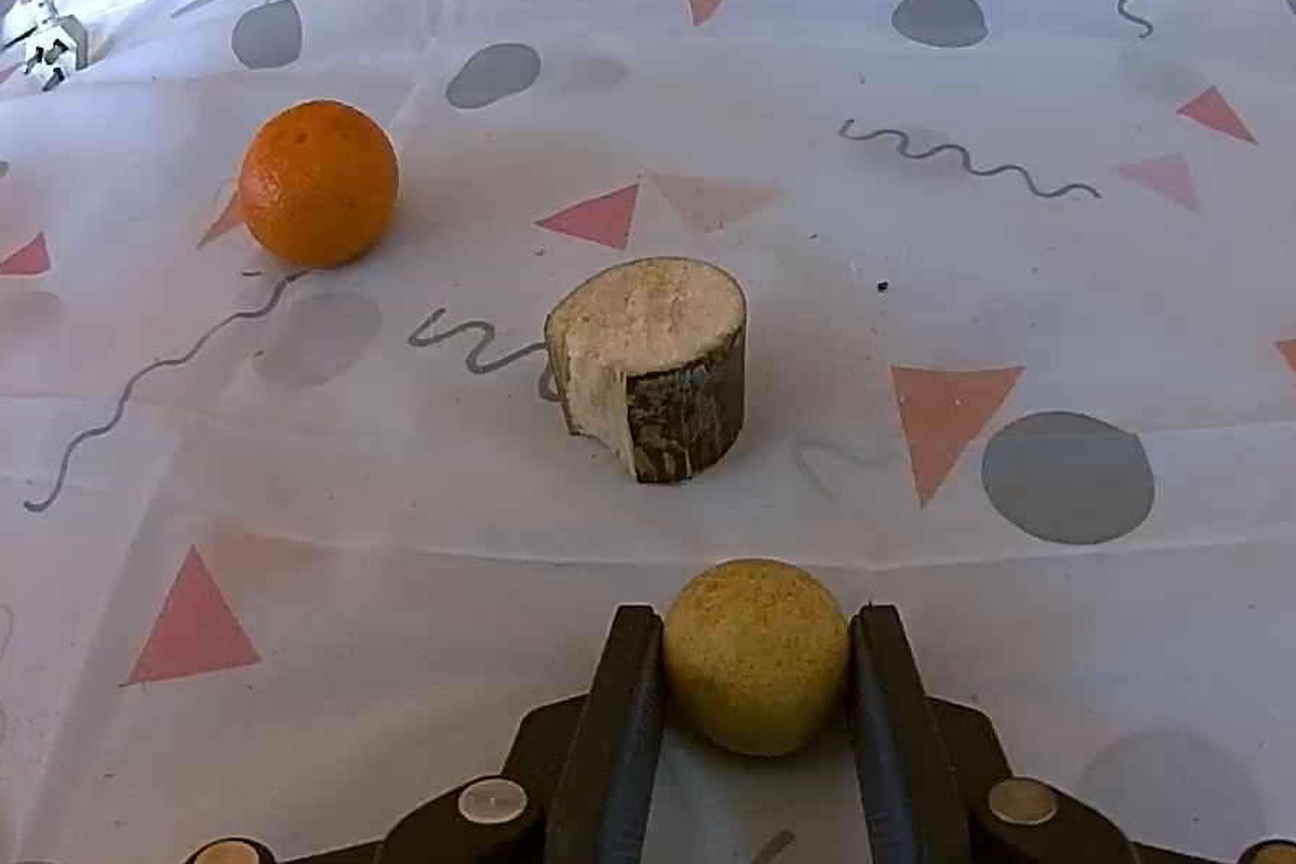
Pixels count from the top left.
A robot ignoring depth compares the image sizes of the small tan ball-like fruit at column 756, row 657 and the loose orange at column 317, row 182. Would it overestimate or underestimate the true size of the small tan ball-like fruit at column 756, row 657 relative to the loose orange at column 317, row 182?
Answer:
overestimate
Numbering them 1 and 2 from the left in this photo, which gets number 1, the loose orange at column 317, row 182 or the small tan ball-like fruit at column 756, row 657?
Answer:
the loose orange
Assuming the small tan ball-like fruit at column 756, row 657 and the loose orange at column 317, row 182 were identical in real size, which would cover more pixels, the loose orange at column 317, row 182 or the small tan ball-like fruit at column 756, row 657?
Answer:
the small tan ball-like fruit
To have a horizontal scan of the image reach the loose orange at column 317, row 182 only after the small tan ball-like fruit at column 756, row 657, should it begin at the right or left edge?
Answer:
right
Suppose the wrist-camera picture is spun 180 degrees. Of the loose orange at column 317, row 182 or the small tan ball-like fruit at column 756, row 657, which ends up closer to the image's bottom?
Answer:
the loose orange
